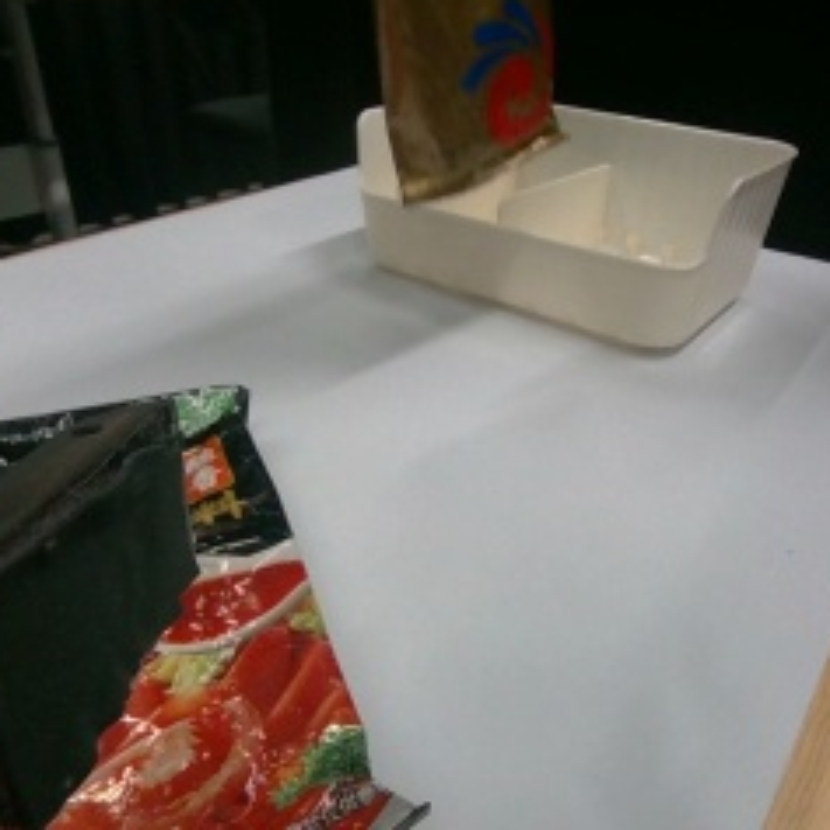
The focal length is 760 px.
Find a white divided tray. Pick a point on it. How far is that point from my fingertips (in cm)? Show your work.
Where the fingertips would meet: pixel (538, 461), depth: about 11.4 cm
White divided tray: pixel (611, 264), depth: about 38.3 cm
Forward = object depth - fingertip depth = 38.3 - 11.4 = 26.9 cm
Right of the fingertips: about 6.0 cm
Down from the fingertips: about -8.2 cm
Distance = sqrt(forward^2 + right^2 + down^2) = sqrt(26.9^2 + 6.0^2 + (-8.2)^2) = 28.8 cm
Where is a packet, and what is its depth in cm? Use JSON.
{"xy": [232, 751], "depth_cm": 16.7}
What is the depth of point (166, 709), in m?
0.174
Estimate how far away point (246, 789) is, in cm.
16.0
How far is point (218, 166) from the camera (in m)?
2.505
